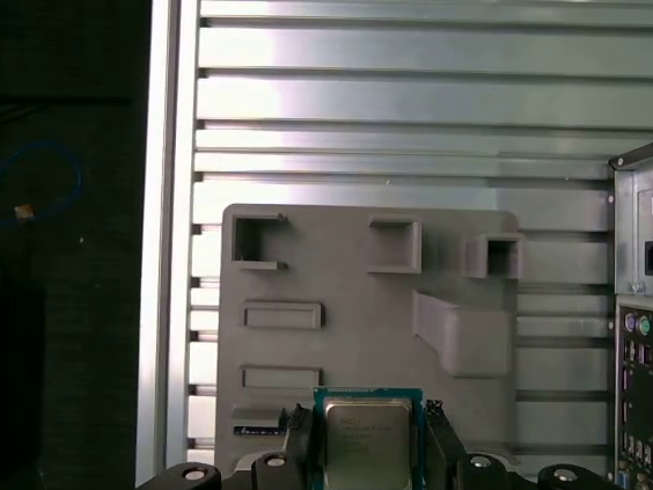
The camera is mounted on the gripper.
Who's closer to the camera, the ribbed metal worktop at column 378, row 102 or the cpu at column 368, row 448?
cpu
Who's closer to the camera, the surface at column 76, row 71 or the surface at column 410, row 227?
surface at column 410, row 227
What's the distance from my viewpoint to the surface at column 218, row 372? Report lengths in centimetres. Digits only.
33.5
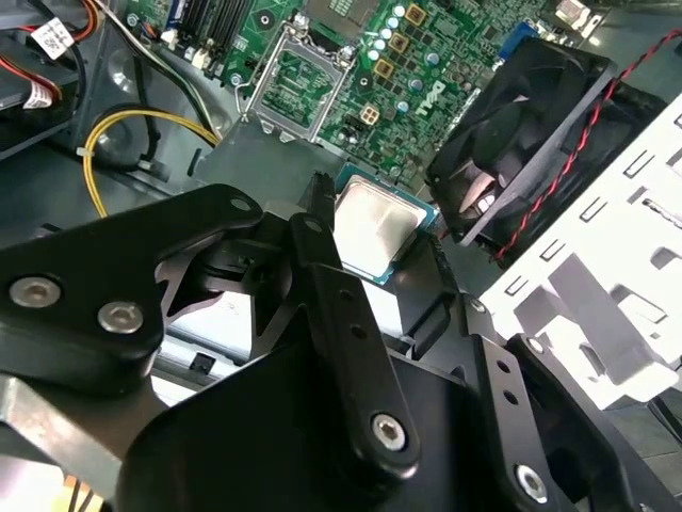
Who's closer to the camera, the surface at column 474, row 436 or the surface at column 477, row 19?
surface at column 474, row 436
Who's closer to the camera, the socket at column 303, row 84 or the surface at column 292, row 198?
surface at column 292, row 198
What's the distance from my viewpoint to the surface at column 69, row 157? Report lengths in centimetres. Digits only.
31.8
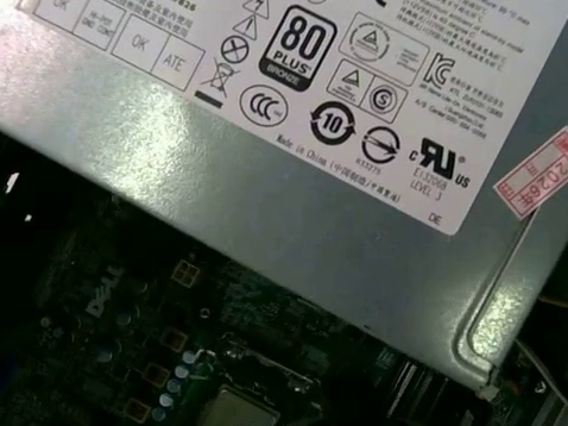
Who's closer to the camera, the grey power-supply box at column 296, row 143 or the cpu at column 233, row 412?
grey power-supply box
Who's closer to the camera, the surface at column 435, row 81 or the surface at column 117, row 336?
surface at column 435, row 81
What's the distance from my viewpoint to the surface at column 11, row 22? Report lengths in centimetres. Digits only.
7.8
